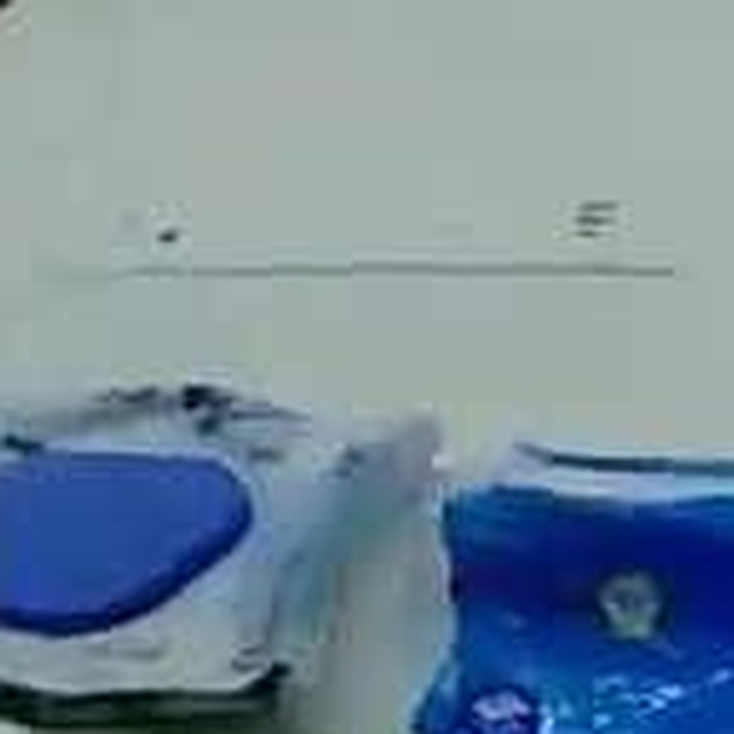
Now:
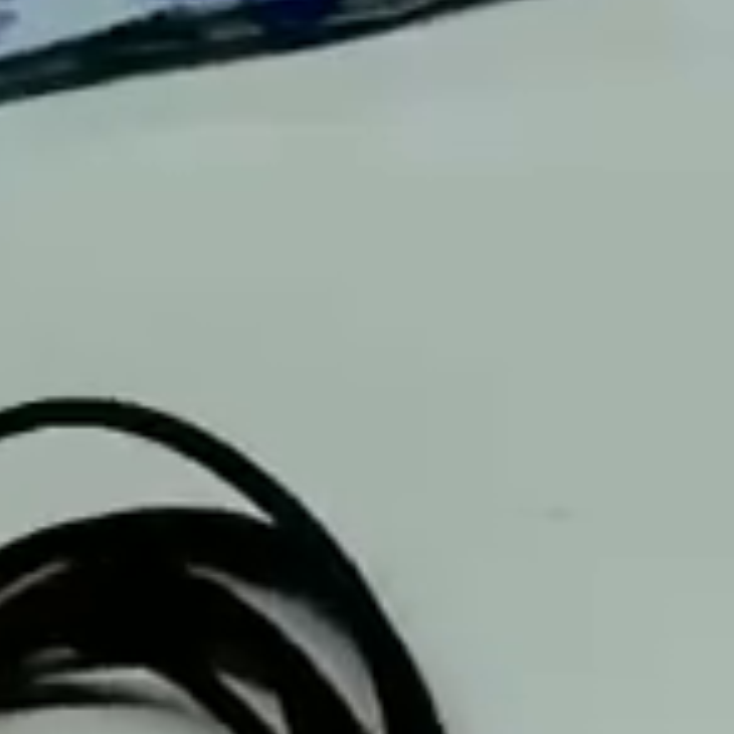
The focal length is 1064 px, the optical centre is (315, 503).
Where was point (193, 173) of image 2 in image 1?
out of view
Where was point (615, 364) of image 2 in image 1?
out of view
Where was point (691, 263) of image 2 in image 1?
out of view
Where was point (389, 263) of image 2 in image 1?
out of view
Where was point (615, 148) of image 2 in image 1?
out of view
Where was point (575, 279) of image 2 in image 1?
out of view
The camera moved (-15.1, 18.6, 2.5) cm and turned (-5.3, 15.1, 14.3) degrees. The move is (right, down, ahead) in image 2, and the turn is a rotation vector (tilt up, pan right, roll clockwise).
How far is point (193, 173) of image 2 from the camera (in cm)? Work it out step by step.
Same point in image 1: out of view, so can't triangulate
Depth by eye ≈ 23.5 cm
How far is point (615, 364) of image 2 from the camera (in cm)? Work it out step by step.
Same point in image 1: out of view, so can't triangulate
Depth by eye ≈ 17.5 cm
